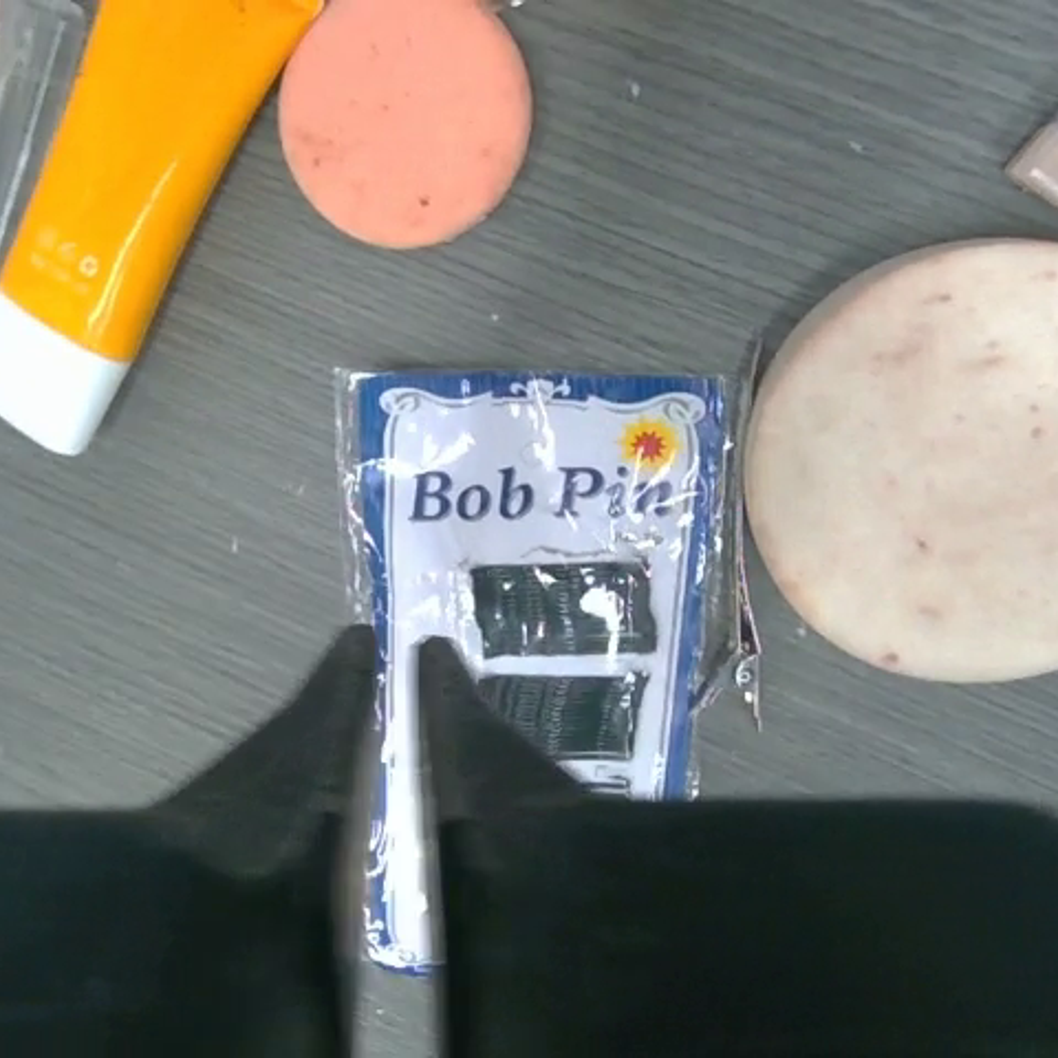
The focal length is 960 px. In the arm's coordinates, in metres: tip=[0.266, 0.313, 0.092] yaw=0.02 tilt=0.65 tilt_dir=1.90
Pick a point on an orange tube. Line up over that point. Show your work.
Orange tube: at (186, 56)
Where the gripper would land: (473, 535)
Gap right in the image ≈ -0.059 m
Gap up in the image ≈ 0.102 m
Image right, in the arm's axes = (cos(yaw), sin(yaw)) = (cos(0.02), sin(0.02)) = (1.000, 0.020)
Image up, in the arm's axes = (-sin(yaw), cos(yaw)) = (-0.020, 1.000)
Move = gap right × image right + gap up × image up = -0.059 × (1.000, 0.020) + 0.102 × (-0.020, 1.000) = (-0.061, 0.101) m
New position = tip + move = (0.266, 0.313) + (-0.061, 0.101) = (0.205, 0.414) m
Distance to move = √((-0.061)² + 0.101²) = 0.118 m
Lined up already (within 0.02 m)? 0.118 ≥ 0.02, so no
